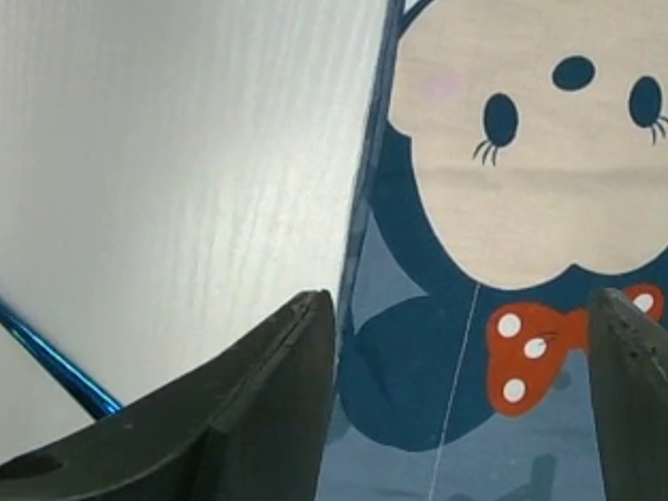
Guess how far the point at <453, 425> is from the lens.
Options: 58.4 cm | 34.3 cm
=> 34.3 cm
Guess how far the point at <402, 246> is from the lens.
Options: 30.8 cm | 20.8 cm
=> 30.8 cm
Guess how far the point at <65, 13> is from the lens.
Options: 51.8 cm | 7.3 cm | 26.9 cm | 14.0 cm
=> 26.9 cm
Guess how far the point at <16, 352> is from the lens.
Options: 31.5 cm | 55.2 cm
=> 31.5 cm
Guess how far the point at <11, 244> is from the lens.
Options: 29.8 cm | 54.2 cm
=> 29.8 cm
